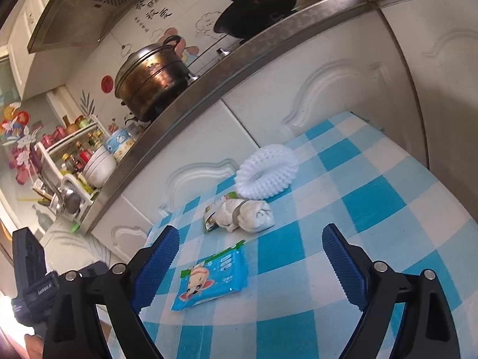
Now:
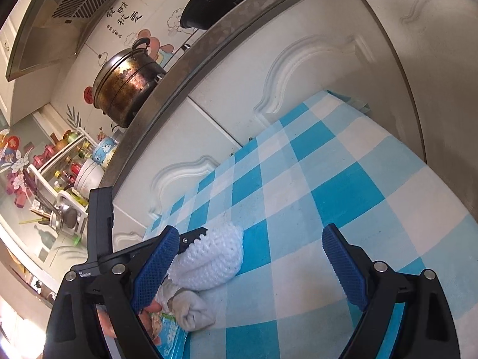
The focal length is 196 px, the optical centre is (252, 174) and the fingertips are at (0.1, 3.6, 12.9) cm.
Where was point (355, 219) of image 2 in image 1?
[381, 221]
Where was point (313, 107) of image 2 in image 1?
[338, 125]
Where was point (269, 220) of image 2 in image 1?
[301, 221]
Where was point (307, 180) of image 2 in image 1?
[337, 188]
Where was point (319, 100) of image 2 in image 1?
[344, 119]
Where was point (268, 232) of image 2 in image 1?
[300, 233]
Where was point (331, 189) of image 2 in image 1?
[360, 196]
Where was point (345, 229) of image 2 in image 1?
[373, 230]
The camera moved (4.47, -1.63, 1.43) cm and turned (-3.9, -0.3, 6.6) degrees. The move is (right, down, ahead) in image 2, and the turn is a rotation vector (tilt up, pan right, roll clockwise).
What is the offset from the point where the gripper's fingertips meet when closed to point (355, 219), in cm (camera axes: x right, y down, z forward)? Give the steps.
Match in image 1: (381, 221)
Lens distortion: too large to triangulate
Depth ≈ 13.6 cm
Right of the camera ≈ 8.1 cm
Down from the camera ≈ 3.6 cm
From the fingertips = (right, down, depth) − fingertips = (8.1, 3.6, 13.6) − (0.1, 3.6, 12.9) = (8.0, 0.0, 0.7) cm
Is that point where the fingertips would close? no
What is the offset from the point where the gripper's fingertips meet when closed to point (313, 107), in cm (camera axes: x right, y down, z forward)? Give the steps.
Match in image 1: (338, 125)
Lens distortion: too large to triangulate
Depth ≈ 30.2 cm
Right of the camera ≈ 10.1 cm
Down from the camera ≈ -11.1 cm
From the fingertips = (right, down, depth) − fingertips = (10.1, -11.1, 30.2) − (0.1, 3.6, 12.9) = (10.0, -14.7, 17.3) cm
Is that point where the fingertips would close? no
